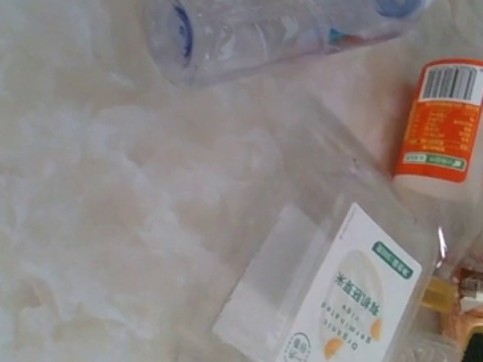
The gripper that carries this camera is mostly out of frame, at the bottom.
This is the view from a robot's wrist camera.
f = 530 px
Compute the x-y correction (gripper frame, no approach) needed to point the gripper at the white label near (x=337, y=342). Right by 6.4 centimeters, down by 11.4 centimeters.
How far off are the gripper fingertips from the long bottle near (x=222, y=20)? About 15.9 centimeters.
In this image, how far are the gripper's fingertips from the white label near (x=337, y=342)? About 17.3 centimeters.
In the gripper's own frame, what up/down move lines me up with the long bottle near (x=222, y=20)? Up by 2.6 centimeters.
